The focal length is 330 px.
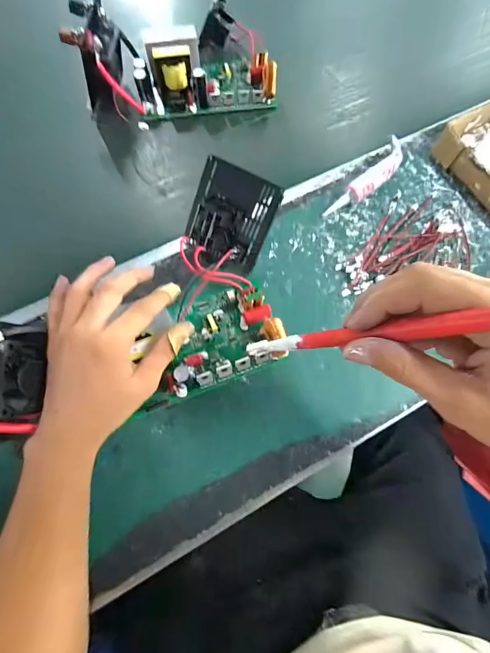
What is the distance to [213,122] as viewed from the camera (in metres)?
0.453

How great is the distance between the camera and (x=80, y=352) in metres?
0.252

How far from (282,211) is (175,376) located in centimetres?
24.0

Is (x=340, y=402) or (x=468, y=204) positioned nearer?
(x=340, y=402)

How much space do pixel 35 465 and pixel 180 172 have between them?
36.3cm

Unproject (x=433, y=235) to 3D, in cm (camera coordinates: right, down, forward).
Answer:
(21.8, -10.4, 38.1)

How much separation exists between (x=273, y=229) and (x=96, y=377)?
0.830 ft

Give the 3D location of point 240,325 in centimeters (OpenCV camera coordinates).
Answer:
(-0.5, -0.1, 34.9)

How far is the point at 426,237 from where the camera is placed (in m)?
0.382

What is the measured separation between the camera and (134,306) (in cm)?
26.9

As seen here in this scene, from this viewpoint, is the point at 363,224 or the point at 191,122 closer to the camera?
the point at 363,224

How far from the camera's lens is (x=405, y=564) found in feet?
1.495

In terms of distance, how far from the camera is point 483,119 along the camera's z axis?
44.2 cm

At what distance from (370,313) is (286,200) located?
0.912 feet

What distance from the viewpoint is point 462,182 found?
0.420 m

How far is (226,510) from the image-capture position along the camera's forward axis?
0.303 meters

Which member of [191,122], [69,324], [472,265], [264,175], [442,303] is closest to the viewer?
[442,303]

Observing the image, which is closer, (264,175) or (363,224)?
(363,224)

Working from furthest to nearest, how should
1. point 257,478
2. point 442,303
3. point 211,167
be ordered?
point 211,167
point 257,478
point 442,303

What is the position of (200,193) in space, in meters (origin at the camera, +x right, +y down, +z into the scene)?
(-0.047, -0.142, 0.354)

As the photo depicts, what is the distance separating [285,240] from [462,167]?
24.2 cm

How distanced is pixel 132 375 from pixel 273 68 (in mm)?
434

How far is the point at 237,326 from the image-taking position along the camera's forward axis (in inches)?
13.76
